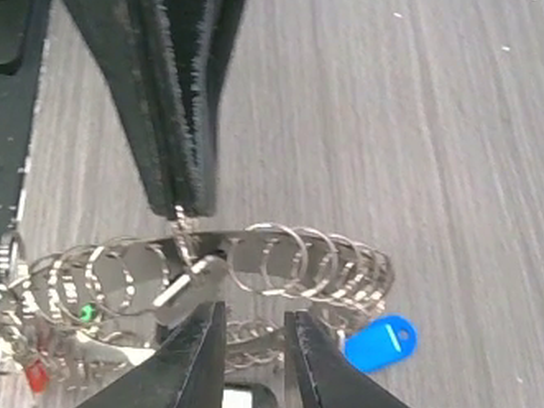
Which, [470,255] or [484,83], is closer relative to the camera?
[470,255]

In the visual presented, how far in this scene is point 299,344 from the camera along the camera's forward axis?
0.387 ft

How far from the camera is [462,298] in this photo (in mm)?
331

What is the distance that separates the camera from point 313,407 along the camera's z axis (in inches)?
3.46

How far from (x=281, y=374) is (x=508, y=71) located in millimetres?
246

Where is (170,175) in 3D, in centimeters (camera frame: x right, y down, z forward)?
(-2.4, -0.7, 15.1)

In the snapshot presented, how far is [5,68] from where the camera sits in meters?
0.36

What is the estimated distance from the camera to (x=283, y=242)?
182 mm

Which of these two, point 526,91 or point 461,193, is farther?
point 526,91

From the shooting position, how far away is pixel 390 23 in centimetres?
42.0

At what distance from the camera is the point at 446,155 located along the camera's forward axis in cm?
37.5

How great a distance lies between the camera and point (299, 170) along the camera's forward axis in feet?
1.17

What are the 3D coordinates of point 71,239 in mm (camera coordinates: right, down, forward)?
(-100, 18, 319)

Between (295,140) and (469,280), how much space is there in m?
0.12

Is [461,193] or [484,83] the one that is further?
[484,83]

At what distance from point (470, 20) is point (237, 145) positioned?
18.7cm

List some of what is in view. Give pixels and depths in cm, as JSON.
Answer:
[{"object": "blue tag", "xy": [383, 341], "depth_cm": 30.0}, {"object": "red tag", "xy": [38, 375], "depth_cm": 27.5}]

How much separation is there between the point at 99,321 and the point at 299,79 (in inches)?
9.45
